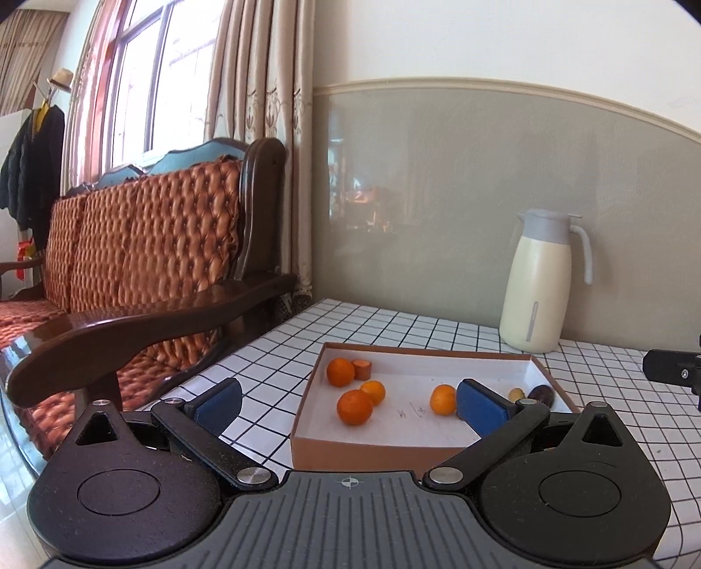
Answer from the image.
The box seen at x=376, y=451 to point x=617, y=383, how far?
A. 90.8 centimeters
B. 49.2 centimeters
B
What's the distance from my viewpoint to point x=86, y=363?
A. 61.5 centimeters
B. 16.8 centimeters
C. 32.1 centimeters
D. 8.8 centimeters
C
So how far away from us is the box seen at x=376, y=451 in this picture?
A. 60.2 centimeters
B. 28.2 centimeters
B
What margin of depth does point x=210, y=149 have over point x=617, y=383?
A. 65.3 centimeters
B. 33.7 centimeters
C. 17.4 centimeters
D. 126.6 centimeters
B
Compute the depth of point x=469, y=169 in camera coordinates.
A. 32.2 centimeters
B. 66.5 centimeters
B
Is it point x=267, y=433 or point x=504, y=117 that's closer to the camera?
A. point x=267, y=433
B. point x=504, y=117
A
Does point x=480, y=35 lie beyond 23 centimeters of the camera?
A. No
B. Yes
B
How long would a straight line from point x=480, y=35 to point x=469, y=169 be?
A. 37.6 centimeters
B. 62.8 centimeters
A
